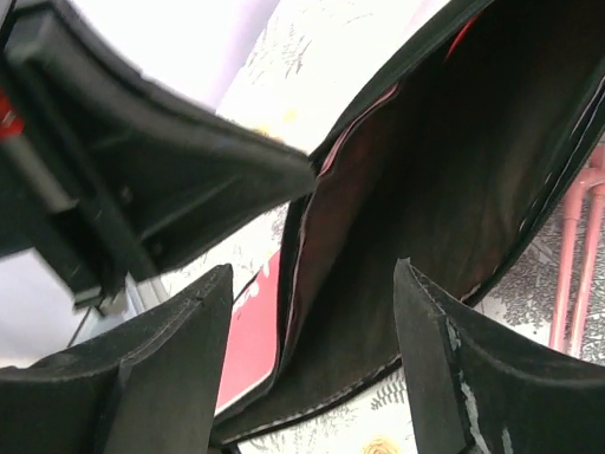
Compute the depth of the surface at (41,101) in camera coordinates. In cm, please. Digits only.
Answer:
12.9
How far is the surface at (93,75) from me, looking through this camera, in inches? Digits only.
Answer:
5.6
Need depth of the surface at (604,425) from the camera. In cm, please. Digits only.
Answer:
4.6
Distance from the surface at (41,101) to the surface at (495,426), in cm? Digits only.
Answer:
13.4
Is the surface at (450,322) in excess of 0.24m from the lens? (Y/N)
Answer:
N
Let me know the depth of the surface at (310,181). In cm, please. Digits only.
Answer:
20.5
